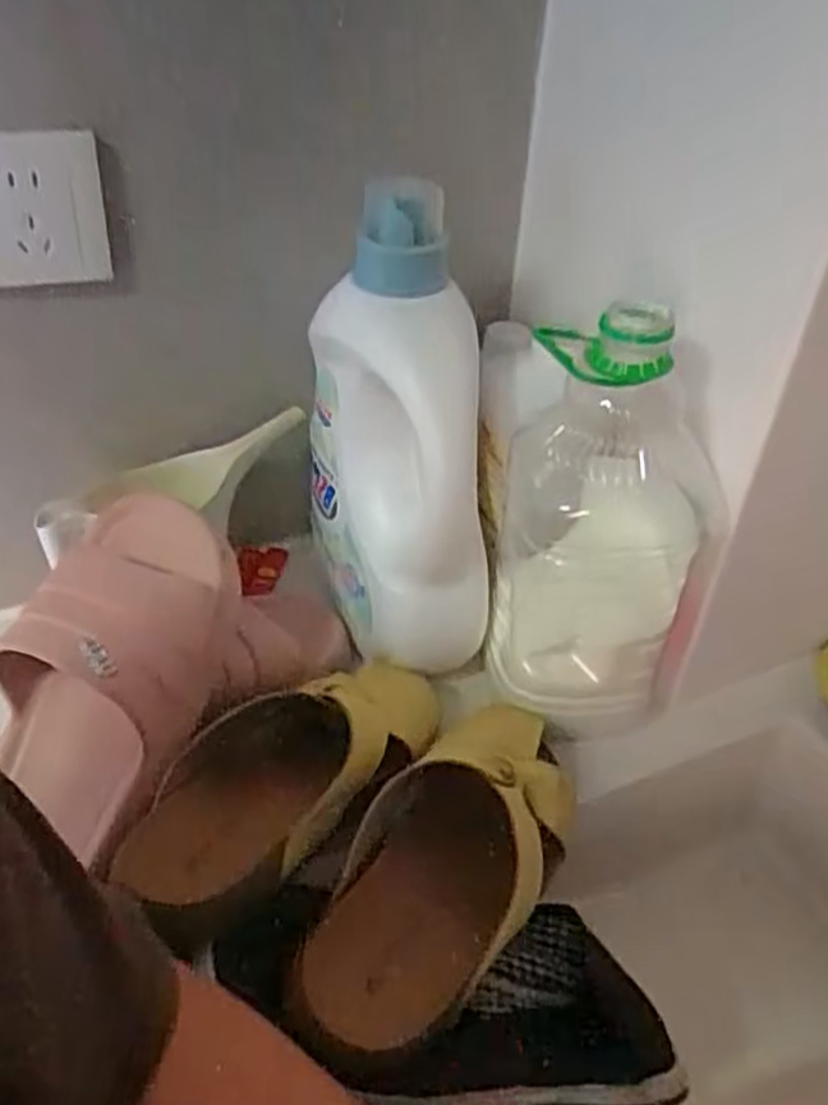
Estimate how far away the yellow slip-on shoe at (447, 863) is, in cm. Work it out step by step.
Edge pixels: (533, 712), (337, 1063)
True size parallel to the image plane ≈ 21.9 cm
Size in pixels = √((533 − 337)² + (1063 − 712)²) = 402 px
Focal length ≈ 870 px
Depth = focal length × true size ÷ size in pixels = 870 × 21.9 ÷ 402 = 47.4 cm
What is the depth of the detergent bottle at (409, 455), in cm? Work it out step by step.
Edge pixels: (387, 178), (409, 668)
True size parallel to the image plane ≈ 32.8 cm
Size in pixels = √((409 − 387)² + (668 − 178)²) = 490 px
Depth = focal length × true size ÷ size in pixels = 870 × 32.8 ÷ 490 = 58.2 cm
